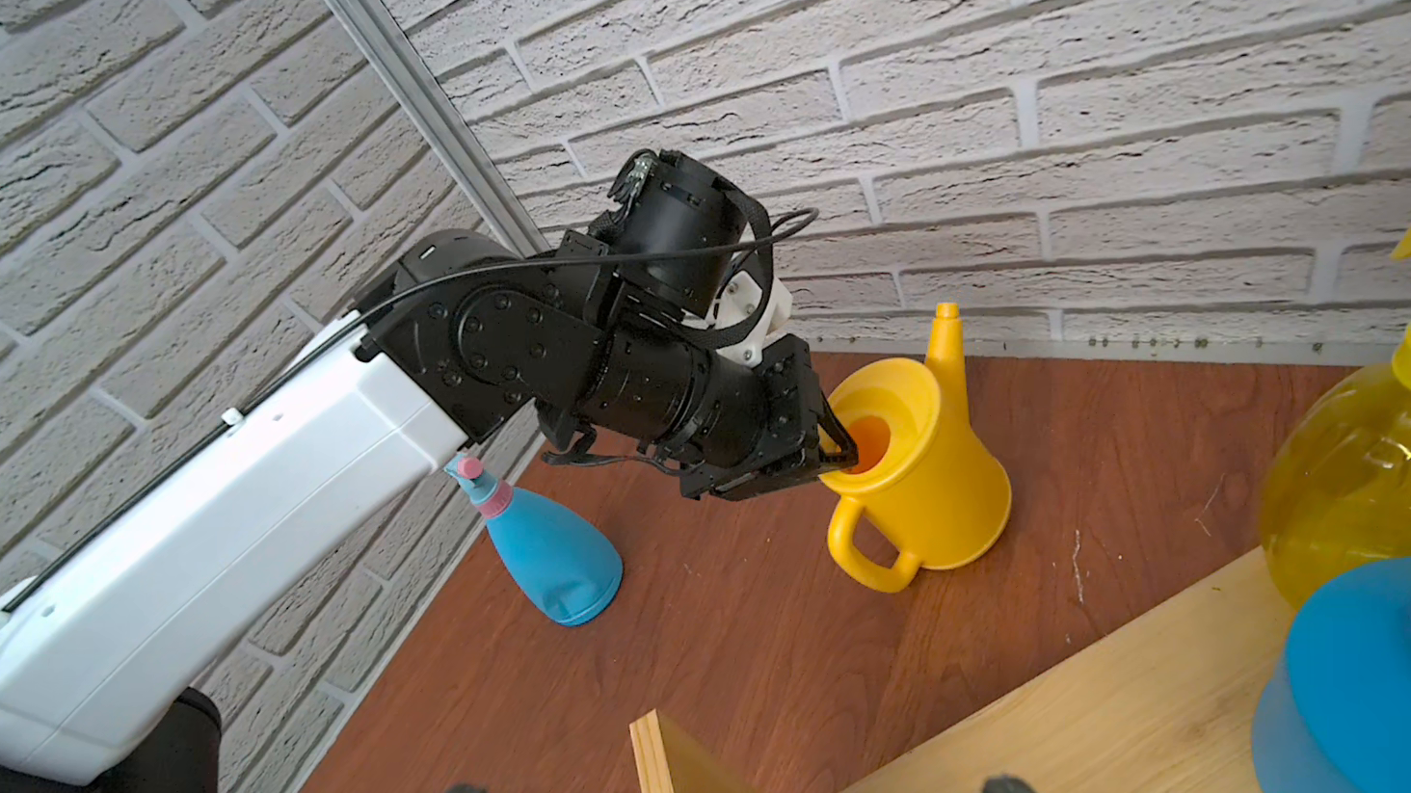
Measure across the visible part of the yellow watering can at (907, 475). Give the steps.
Real span ≈ 15.0 cm
Edges: (873, 362), (936, 570)
Apparent span = √((936 − 873)² + (570 − 362)²) = 217 px
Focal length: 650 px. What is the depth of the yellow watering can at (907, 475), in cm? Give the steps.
Distance = focal length × real span ÷ apparent span = 650 × 15.0 ÷ 217 = 44.9 cm
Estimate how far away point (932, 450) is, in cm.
40.5
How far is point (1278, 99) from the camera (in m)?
0.394
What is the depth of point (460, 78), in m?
0.698
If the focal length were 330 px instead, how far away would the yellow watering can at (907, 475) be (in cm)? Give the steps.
Distance = focal length × real span ÷ apparent span = 330 × 15.0 ÷ 217 = 22.8 cm
